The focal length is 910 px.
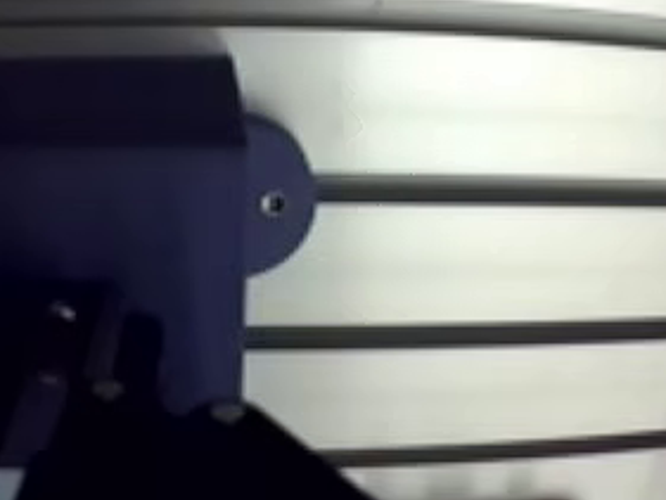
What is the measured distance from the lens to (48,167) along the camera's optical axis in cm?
16.3

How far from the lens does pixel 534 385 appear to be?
0.298 meters

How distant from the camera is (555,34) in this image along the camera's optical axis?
24.5 cm

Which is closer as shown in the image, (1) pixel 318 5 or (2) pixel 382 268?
(1) pixel 318 5

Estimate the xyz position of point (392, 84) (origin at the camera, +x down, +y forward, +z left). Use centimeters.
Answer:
(-4.4, 23.9, -1.6)

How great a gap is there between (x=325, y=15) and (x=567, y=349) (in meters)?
0.136

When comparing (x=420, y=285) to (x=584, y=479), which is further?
(x=584, y=479)

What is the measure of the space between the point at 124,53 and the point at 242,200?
2.96 inches

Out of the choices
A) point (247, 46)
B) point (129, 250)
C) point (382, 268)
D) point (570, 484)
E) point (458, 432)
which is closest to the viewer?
point (129, 250)

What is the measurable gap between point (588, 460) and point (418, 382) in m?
0.082

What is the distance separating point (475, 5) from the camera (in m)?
0.238

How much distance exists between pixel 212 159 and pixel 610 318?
175 millimetres

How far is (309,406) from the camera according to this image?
0.289 m

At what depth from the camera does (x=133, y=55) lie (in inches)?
8.87

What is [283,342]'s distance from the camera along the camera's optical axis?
278 millimetres

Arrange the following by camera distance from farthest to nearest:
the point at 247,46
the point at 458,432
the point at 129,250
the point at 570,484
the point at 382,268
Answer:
the point at 570,484, the point at 458,432, the point at 382,268, the point at 247,46, the point at 129,250

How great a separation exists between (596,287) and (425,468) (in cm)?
8.6

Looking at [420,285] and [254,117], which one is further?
[420,285]

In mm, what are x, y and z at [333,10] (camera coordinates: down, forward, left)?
(-63, 234, -1)

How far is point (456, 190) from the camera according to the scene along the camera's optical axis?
263mm

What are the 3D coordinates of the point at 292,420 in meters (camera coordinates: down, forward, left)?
(0.055, 0.290, 0.013)

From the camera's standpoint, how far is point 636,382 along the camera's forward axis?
304mm

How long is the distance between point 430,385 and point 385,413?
0.057ft
